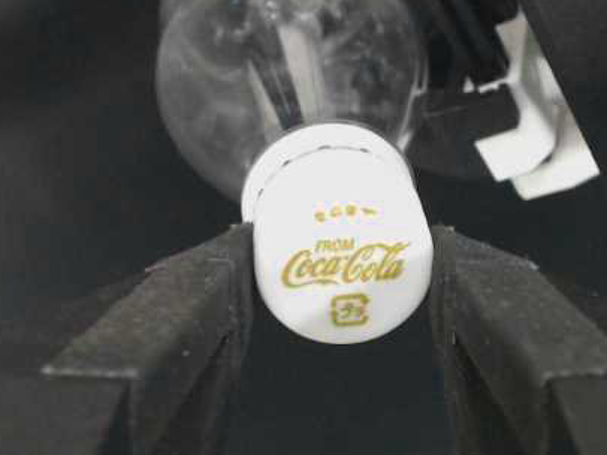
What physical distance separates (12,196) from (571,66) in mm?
246

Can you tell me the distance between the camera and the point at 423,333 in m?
0.41

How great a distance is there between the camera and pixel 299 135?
0.585 ft

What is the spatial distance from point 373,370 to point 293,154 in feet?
0.84

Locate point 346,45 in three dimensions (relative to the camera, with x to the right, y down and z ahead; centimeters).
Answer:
(0.9, -3.8, 20.3)

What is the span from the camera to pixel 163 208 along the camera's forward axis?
36.4cm

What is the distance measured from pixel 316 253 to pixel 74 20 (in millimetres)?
195

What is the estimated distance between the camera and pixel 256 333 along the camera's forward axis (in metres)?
0.40

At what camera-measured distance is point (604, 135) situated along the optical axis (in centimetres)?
16.6

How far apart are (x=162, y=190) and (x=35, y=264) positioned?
0.06m

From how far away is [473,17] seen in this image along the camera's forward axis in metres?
0.25

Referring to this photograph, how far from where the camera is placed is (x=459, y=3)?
244mm

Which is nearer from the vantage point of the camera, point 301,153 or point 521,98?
point 301,153

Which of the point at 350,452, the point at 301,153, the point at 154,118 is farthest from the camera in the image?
the point at 350,452

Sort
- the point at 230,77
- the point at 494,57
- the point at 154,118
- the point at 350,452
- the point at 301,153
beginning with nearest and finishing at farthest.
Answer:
the point at 301,153 < the point at 230,77 < the point at 494,57 < the point at 154,118 < the point at 350,452

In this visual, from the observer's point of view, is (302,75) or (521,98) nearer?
(302,75)

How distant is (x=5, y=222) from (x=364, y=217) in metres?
0.23

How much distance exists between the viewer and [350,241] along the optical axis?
0.542ft

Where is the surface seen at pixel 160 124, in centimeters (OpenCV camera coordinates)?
(-5.1, -3.7, 34.9)

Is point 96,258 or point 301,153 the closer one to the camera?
point 301,153

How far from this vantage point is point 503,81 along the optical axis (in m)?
0.25

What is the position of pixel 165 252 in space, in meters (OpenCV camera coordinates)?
(-0.053, 0.009, 0.373)

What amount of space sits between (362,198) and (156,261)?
0.22m
